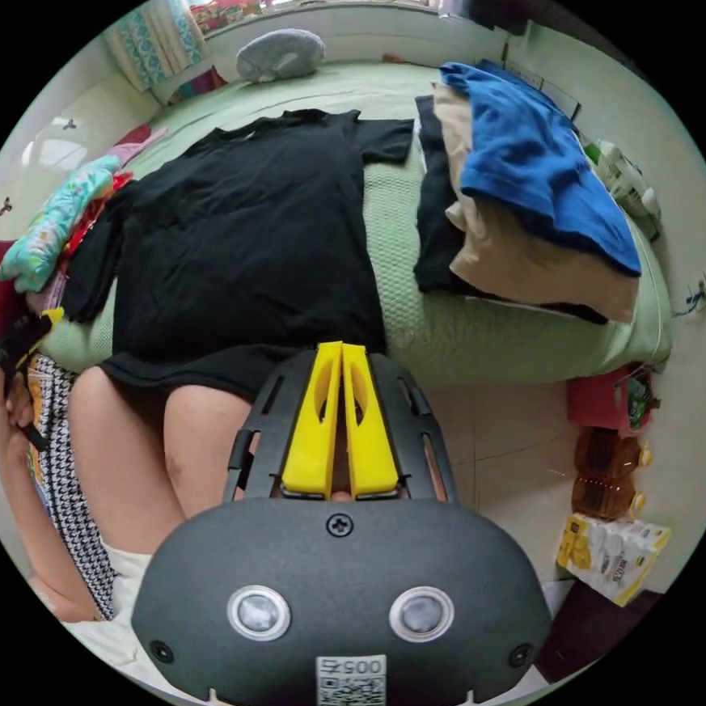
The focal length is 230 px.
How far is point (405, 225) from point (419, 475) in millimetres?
238

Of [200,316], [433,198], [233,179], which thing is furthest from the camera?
[233,179]

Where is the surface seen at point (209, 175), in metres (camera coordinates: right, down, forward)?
(-0.237, -0.295, 0.260)

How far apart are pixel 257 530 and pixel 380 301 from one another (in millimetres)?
196

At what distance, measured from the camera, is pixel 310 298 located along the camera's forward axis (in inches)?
8.24

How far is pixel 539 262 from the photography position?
140mm

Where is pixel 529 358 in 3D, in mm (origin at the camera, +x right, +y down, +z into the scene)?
(207, 7, 218)

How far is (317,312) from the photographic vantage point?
0.21m

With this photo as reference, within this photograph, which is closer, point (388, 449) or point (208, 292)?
point (388, 449)

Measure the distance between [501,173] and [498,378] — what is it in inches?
8.47

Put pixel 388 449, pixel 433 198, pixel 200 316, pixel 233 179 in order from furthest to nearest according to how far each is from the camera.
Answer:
pixel 233 179 → pixel 200 316 → pixel 433 198 → pixel 388 449

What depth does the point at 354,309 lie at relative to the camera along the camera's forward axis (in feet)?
0.67

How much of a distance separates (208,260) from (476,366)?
0.34 metres

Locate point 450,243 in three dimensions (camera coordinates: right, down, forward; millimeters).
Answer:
(83, -92, 168)

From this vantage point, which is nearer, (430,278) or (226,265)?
(430,278)

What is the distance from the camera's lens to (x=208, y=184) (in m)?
0.26

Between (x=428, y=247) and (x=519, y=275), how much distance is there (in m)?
0.08

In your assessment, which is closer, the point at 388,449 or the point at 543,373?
the point at 388,449

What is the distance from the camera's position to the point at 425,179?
180 mm

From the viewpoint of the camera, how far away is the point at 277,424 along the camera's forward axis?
0.07 meters

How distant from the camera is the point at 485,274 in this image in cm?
14.7

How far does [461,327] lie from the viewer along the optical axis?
0.20 m

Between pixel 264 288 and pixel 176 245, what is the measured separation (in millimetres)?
182
